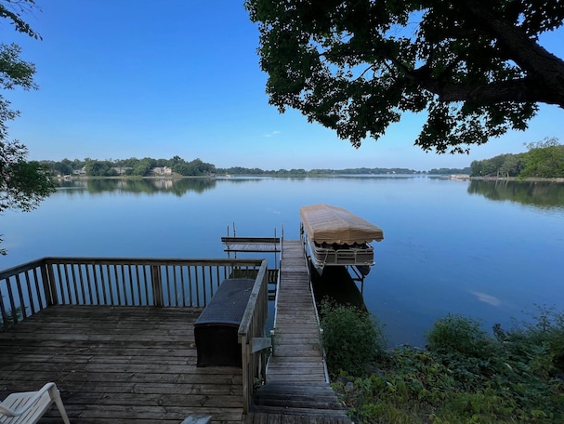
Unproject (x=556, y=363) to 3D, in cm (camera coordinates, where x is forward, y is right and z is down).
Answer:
(508, 549, 303)

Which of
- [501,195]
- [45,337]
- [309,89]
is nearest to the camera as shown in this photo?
[45,337]

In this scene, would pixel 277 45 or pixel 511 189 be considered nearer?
pixel 277 45

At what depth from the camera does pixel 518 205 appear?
3880 centimetres

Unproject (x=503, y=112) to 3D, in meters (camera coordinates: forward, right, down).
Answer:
(4.47, 3.90, -1.76)

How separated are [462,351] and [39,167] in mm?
12188

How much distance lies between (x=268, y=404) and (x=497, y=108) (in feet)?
19.4

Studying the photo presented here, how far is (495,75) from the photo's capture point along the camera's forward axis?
432cm

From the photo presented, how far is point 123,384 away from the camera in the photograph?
2831 mm

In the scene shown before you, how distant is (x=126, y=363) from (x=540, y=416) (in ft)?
16.5

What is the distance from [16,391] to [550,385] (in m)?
7.39

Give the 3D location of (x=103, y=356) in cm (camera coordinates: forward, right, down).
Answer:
(330, -236, 191)

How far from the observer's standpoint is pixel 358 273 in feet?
48.7

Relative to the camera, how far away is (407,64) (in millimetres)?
5174

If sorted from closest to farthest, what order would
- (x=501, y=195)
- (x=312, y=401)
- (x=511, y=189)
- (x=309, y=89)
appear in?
(x=312, y=401) → (x=309, y=89) → (x=501, y=195) → (x=511, y=189)

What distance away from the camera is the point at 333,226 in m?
10.5

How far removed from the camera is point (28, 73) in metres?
6.96

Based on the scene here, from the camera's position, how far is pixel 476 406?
9.72 ft

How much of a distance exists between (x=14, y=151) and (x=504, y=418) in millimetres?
11395

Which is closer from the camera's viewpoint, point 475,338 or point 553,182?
point 475,338

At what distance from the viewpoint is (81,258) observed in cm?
448

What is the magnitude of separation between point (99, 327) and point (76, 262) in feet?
4.42
